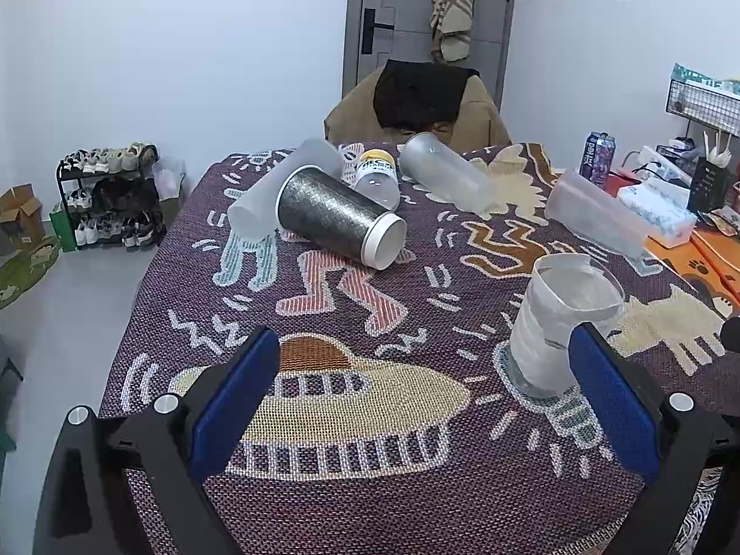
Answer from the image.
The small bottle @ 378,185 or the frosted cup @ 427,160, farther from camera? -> The frosted cup
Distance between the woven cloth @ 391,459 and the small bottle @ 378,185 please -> About 35.0 centimetres
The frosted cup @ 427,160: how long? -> About 16.7 centimetres
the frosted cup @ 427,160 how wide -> About 7.3 centimetres
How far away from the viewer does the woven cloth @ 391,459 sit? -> About 20.7 centimetres
